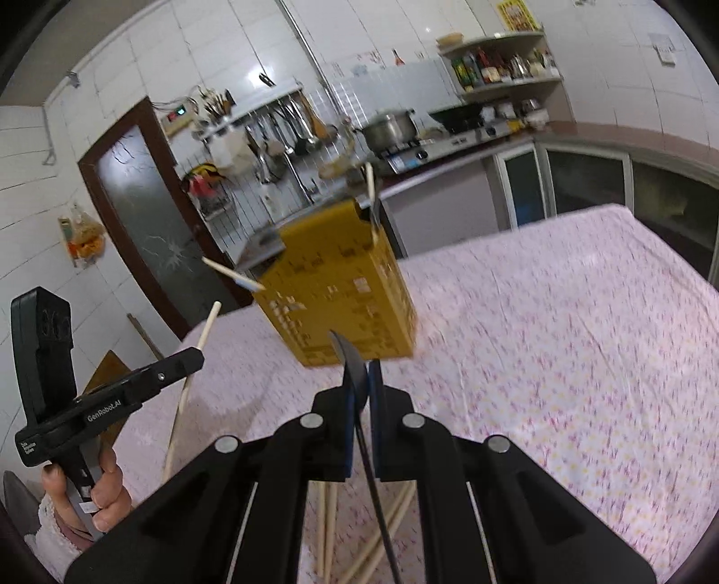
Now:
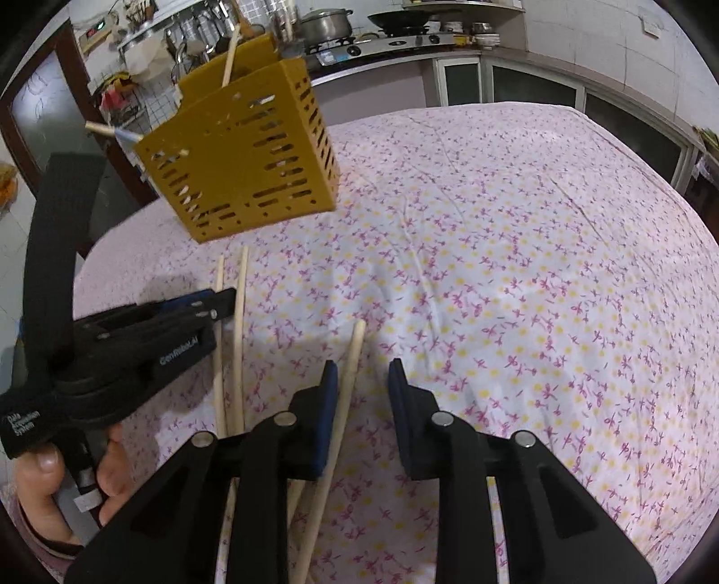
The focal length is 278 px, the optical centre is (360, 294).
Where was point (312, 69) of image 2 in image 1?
[385, 174]
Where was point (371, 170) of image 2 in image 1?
[440, 319]
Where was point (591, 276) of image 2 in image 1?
[592, 410]
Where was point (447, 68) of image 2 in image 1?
[507, 162]
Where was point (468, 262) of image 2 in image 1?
[500, 407]
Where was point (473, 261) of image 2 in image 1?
[503, 406]
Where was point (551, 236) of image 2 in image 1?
[568, 377]
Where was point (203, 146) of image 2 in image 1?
[312, 305]
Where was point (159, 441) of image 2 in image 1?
hidden
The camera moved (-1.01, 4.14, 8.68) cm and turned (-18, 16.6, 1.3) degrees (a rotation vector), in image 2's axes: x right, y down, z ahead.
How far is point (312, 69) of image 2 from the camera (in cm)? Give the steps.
In image 1: (385, 174)
Lens distortion: too large to triangulate
Estimated depth ≈ 79.1 cm
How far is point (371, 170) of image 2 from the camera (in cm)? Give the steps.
In image 1: (440, 319)
Lens distortion: too large to triangulate
Estimated depth ≈ 24.4 cm
